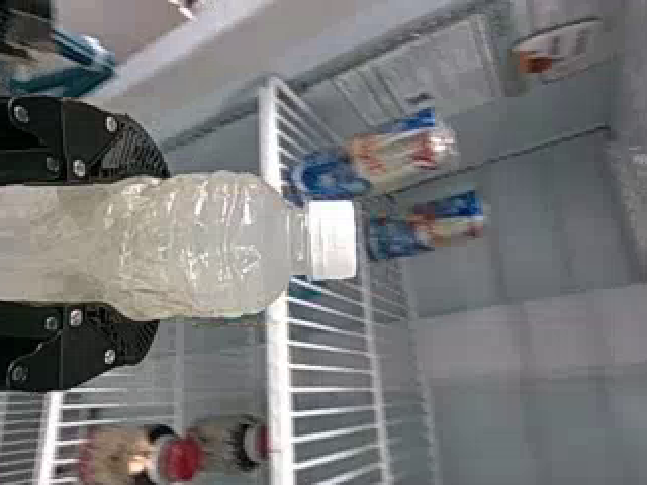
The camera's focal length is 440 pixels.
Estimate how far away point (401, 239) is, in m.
0.477
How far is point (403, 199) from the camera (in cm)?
65.7
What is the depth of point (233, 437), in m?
0.530
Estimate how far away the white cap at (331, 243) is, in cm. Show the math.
Physical size ≈ 2.8 cm
Opposite edges: (331, 203), (331, 277)
Apparent size = 277 − 203 = 74 px
Distance = focal length × physical size / apparent size = 440 × 2.8 / 74 = 16.6 cm
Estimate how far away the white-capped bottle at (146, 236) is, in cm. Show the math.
Physical size ≈ 4.9 cm
Opposite edges: (144, 177), (150, 319)
Apparent size = √((150 − 144)² + (319 − 177)²) = 142 px
Distance = focal length × physical size / apparent size = 440 × 4.9 / 142 = 15.2 cm
